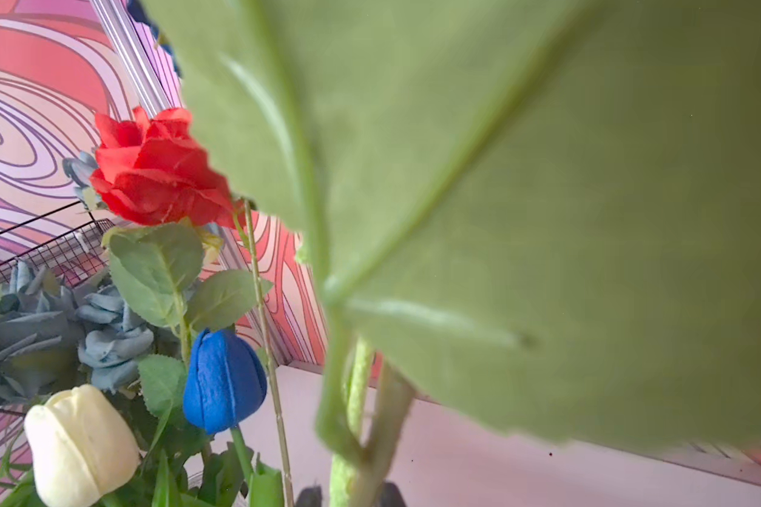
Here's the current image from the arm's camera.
Not the length, the width: how wide is the blue tulip @ column 227, row 376? 37 millimeters
The white tulip @ column 85, row 455 — depth? 166 millimeters
Let me know the depth of the red rose. 203 millimeters
